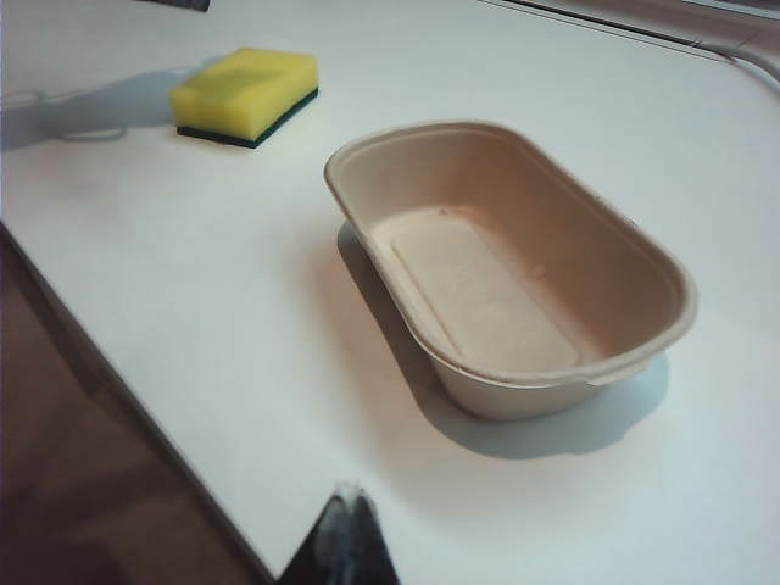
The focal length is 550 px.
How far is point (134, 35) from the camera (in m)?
0.590
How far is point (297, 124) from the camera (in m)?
0.426
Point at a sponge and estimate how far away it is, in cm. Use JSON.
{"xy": [234, 102], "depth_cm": 38.4}
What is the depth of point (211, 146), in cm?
40.2
